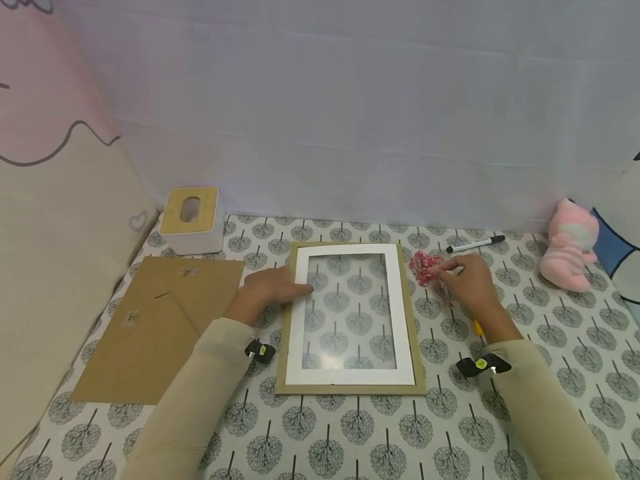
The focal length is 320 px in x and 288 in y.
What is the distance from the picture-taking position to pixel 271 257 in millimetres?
679

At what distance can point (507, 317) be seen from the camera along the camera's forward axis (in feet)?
1.57

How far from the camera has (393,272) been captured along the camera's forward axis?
0.62 meters

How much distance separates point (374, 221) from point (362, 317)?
254 millimetres

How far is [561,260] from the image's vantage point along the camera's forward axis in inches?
22.68

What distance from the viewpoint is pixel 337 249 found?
675 millimetres

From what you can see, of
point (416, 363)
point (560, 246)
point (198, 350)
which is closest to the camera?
point (198, 350)

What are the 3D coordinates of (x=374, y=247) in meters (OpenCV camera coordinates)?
(0.115, 0.018, 0.667)

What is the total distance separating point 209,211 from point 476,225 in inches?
23.01

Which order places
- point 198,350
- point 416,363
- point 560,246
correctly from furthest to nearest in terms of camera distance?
point 560,246 > point 416,363 > point 198,350

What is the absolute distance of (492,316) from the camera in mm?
476

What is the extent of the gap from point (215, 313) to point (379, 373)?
1.029 feet

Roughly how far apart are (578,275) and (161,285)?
79.8cm

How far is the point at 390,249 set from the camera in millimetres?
649

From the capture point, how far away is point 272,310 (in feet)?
1.97

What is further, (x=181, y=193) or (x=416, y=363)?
(x=181, y=193)

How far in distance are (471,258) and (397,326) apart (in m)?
0.19

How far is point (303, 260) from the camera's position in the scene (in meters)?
0.66

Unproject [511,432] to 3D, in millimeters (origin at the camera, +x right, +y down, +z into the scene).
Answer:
(281, 313, 454)

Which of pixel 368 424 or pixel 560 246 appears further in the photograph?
pixel 560 246

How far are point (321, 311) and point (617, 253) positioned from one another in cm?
61.1

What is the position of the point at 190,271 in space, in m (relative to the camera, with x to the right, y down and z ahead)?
(-0.258, 0.069, 0.650)

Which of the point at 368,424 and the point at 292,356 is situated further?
the point at 292,356
